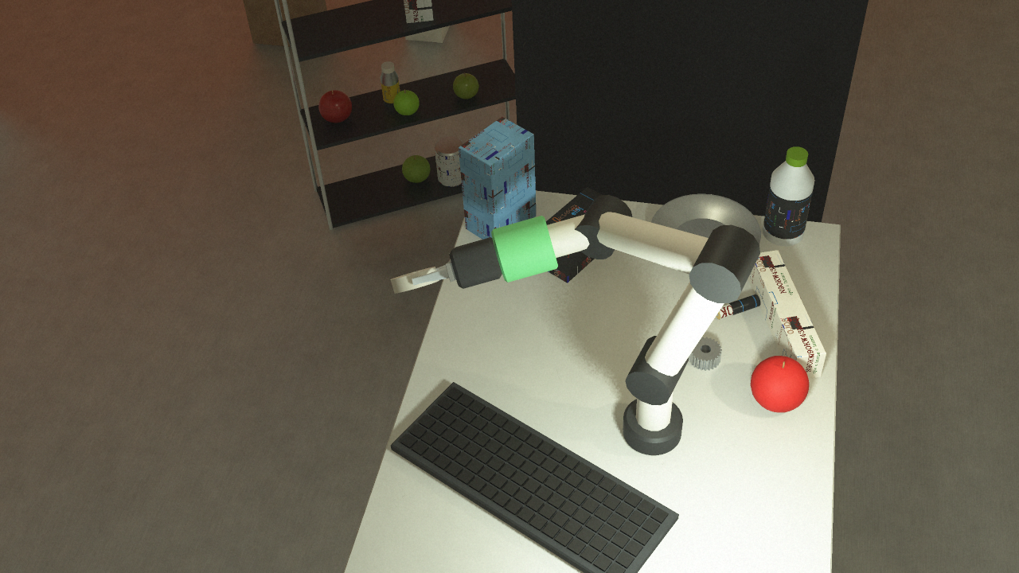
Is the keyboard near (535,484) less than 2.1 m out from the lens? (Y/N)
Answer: Y.
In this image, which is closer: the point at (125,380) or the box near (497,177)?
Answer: The box near (497,177).
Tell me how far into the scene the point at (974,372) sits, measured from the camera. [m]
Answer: Approximately 2.53 m.
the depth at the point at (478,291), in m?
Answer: Approximately 1.73 m.
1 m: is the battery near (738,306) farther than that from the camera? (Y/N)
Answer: Y.
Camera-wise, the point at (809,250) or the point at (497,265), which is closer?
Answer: The point at (497,265).
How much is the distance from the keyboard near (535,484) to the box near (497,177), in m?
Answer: Approximately 0.47 m.
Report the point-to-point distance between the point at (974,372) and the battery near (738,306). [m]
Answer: Approximately 1.10 m.
